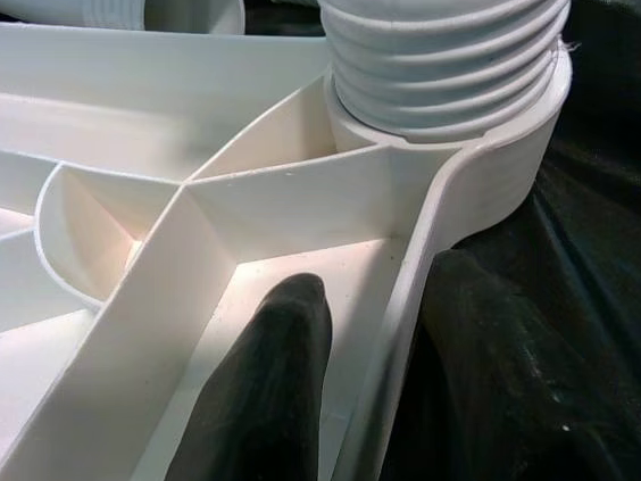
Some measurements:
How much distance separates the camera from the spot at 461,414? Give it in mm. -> Approximately 70 mm.
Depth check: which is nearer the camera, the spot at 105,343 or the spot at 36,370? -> The spot at 105,343.
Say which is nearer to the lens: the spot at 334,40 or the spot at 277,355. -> The spot at 277,355.
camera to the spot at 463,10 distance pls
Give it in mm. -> Approximately 75 mm.
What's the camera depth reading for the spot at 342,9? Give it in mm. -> Approximately 85 mm.
